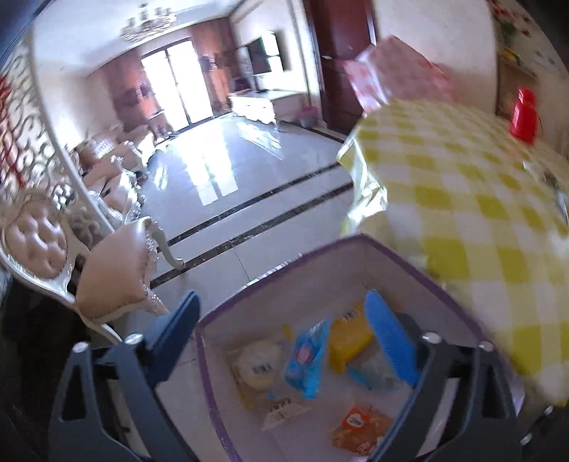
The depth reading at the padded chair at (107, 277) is 71 centimetres.
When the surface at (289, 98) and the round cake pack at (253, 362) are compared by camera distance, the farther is the surface at (289, 98).
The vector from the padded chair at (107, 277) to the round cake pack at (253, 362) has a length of 87 centimetres.
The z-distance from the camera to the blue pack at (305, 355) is 23 centimetres.
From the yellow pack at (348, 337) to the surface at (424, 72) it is 152 centimetres.
